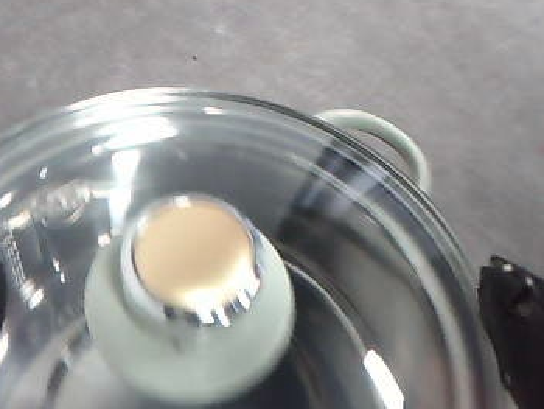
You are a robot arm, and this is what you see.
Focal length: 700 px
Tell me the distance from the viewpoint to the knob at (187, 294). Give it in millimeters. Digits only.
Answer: 224
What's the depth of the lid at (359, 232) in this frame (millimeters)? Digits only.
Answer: 340
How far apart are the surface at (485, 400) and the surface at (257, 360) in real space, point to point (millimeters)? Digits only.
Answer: 98
